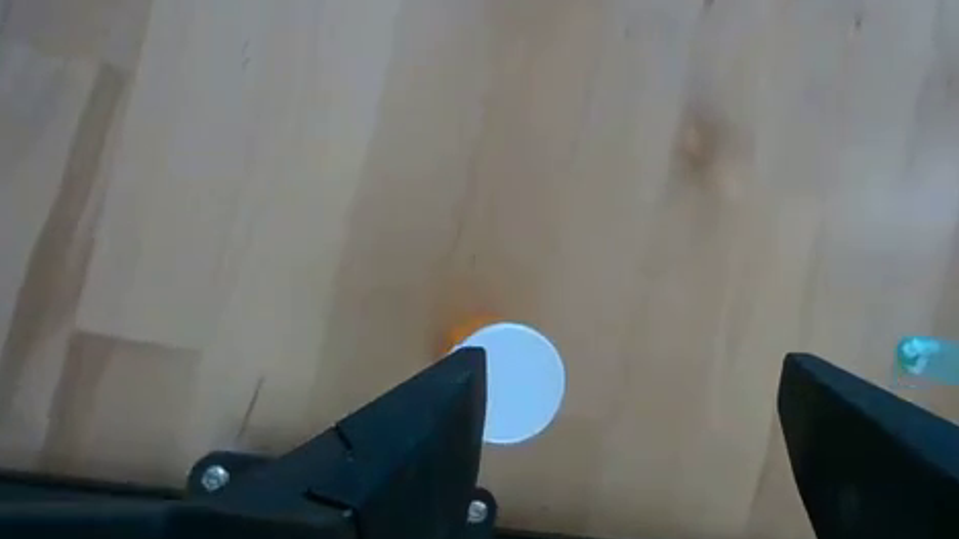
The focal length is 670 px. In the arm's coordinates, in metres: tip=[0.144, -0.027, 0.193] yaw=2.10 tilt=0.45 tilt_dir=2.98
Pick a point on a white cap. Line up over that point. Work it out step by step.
White cap: at (511, 382)
Going straight down, the gripper lands at: (467, 307)
Gap right in the image ~ 0.007 m
Gap up in the image ~ -0.025 m
Image right, in the arm's axes = (cos(yaw), sin(yaw)) = (cos(2.10), sin(2.10)) = (-0.505, 0.863)
Image up, in the arm's axes = (-sin(yaw), cos(yaw)) = (-0.863, -0.505)
Move = gap right * image right + gap up * image up = 0.007 * (-0.505, 0.863) + (-0.025) * (-0.863, -0.505) = (0.018, 0.019) m
Goal = tip + move = (0.144, -0.027) + (0.018, 0.019) = (0.162, -0.008) m
Distance to move = sqrt(0.018**2 + 0.019**2) = 0.026 m
Lined up before moving (within 0.02 m)? 0.026 >= 0.02, so no
